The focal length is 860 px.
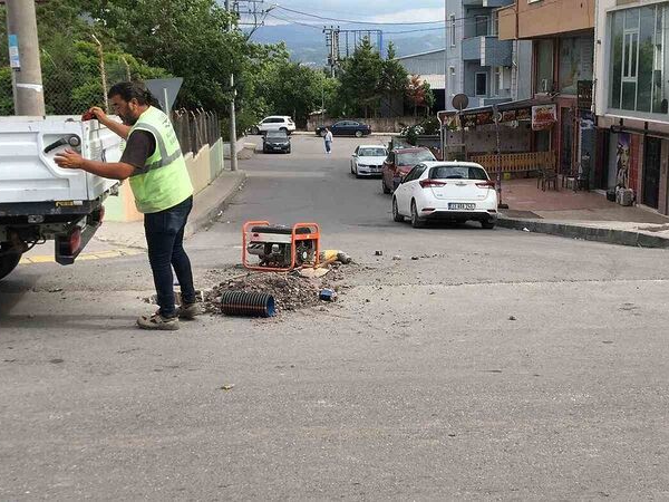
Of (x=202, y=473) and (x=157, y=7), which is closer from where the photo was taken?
(x=202, y=473)

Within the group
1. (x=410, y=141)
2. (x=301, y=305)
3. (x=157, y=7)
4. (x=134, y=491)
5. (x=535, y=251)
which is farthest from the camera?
(x=410, y=141)

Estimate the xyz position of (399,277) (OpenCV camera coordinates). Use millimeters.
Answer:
(713, 286, 9383)

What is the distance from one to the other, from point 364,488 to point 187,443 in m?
1.08

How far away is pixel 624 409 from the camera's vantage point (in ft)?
16.6

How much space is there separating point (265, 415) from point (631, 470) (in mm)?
2050

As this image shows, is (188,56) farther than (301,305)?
Yes

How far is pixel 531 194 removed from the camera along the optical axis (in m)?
28.9

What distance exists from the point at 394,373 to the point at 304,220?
15.8m

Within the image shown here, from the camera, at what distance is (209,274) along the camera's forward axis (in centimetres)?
957

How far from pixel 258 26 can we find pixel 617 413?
3783cm

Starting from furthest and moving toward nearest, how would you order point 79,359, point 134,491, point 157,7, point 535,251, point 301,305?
point 157,7 > point 535,251 > point 301,305 > point 79,359 > point 134,491

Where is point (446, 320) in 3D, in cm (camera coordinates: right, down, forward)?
(96, 60, 732)

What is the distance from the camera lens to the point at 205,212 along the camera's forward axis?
22.4 meters

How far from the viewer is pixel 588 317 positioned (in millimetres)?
7360

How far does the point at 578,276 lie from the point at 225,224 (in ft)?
41.9

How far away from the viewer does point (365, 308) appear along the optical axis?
25.5 feet

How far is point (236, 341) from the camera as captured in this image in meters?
6.65

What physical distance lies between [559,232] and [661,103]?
6.79 metres

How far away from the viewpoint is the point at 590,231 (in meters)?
16.0

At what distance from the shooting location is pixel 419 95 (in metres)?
79.0

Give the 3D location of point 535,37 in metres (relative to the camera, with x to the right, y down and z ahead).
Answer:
(7.89, -8.38, 33.47)

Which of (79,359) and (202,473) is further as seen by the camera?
(79,359)
